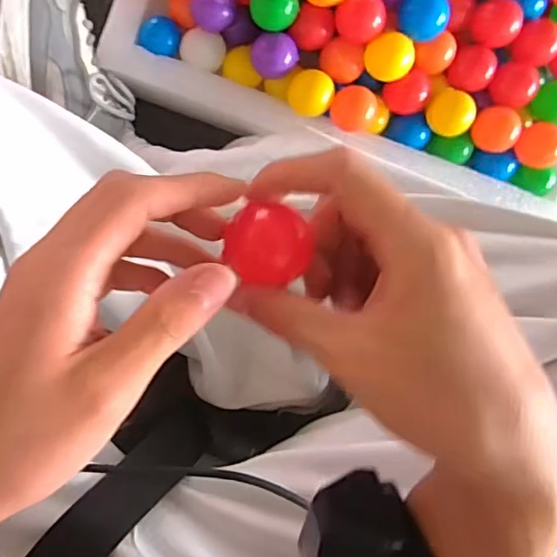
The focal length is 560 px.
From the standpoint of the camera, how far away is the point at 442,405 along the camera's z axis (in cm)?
19.9

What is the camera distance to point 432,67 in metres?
0.475

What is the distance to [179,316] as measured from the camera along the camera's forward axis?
0.615 feet

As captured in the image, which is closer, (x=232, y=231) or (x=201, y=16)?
(x=232, y=231)

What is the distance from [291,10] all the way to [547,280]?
0.265 m

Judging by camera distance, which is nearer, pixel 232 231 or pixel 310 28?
pixel 232 231

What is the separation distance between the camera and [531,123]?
1.690 feet

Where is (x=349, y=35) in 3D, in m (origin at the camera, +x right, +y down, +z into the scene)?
(0.054, -0.191, 0.444)

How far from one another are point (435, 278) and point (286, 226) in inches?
2.38

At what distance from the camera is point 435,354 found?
0.199m

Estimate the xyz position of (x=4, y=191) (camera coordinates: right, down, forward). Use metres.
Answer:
(-0.170, -0.054, 0.326)

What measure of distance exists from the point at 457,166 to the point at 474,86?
2.65 inches

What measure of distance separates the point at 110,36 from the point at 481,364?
398 millimetres

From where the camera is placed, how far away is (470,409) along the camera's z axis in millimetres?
197

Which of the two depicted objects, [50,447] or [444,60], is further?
[444,60]

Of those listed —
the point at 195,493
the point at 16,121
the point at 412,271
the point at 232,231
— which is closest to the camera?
the point at 412,271

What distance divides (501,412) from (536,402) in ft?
0.055

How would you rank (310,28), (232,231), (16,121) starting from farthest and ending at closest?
(310,28), (16,121), (232,231)

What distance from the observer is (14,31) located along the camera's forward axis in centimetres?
40.2

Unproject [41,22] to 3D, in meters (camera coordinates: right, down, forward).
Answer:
(-0.187, -0.203, 0.412)

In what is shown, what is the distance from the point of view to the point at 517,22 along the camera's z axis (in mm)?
468

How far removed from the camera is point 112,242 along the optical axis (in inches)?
7.42

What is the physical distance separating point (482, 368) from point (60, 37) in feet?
1.300
